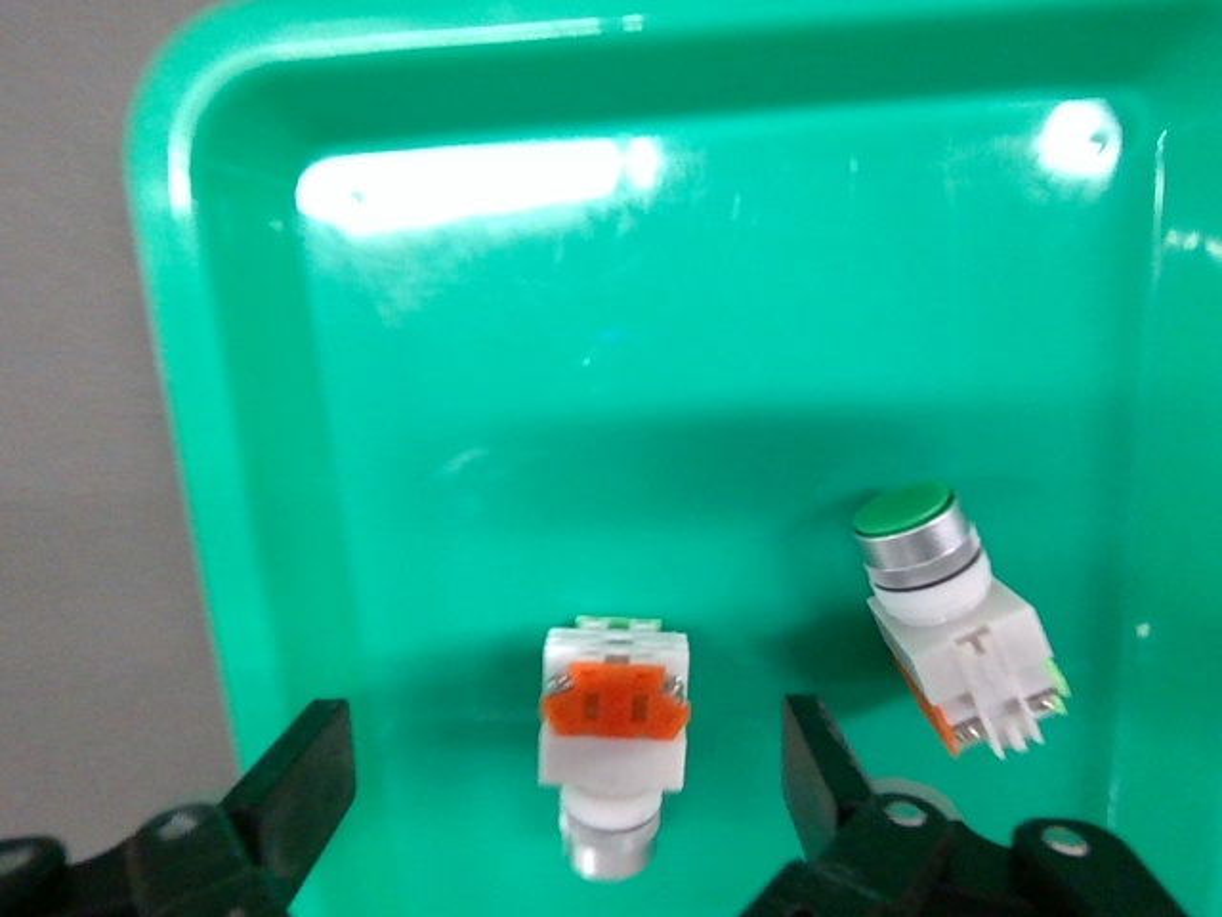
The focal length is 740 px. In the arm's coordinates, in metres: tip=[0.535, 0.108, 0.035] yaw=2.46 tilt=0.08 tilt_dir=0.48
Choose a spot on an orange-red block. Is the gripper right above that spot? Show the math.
Orange-red block: at (611, 726)
Where the gripper would land: (577, 706)
Offset right in the image ≈ 0.009 m
Offset up in the image ≈ -0.006 m
Image right, in the arm's axes = (cos(yaw), sin(yaw)) = (cos(2.46), sin(2.46)) = (-0.777, 0.630)
Image up, in the arm's axes = (-sin(yaw), cos(yaw)) = (-0.630, -0.777)
Move = offset right × image right + offset up × image up = 0.009 × (-0.777, 0.630) + (-0.006) × (-0.630, -0.777) = (-0.003, 0.010) m
Target = tip + move = (0.535, 0.108) + (-0.003, 0.010) = (0.532, 0.118) m
Distance to move = √((-0.003)² + 0.010²) = 0.010 m
Lined up (within 0.02 m)? 0.010 < 0.02, so yes
